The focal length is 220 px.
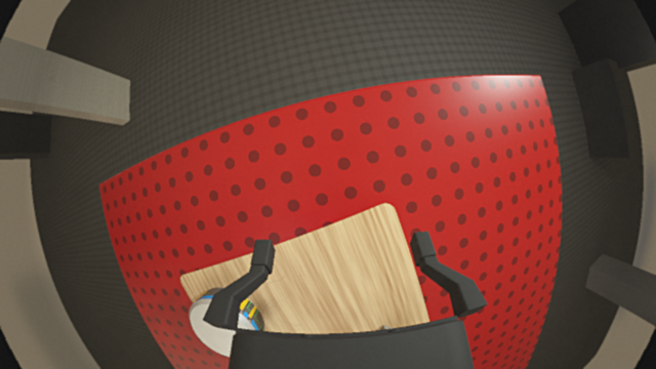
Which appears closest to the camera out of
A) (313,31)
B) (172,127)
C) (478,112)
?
(478,112)

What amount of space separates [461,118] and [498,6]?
153.9 centimetres

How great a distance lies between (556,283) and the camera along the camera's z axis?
0.89 meters

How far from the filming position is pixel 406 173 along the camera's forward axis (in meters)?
0.20

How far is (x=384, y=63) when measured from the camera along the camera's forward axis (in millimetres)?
854

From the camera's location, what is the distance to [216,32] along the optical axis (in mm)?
869

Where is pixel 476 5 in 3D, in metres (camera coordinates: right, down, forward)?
(0.870, -1.050, 0.792)

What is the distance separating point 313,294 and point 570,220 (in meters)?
1.81

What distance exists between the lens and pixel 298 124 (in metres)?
0.20

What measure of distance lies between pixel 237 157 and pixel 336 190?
0.328 feet

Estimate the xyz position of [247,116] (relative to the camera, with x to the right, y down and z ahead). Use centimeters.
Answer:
(-35.1, -29.7, 89.5)

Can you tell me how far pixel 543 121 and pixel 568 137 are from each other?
146.4 cm

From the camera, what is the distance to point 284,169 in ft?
0.66

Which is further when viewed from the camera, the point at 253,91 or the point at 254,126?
the point at 253,91

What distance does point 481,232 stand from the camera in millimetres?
196

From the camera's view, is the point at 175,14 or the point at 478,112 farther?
the point at 175,14

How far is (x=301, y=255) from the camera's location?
0.20 meters
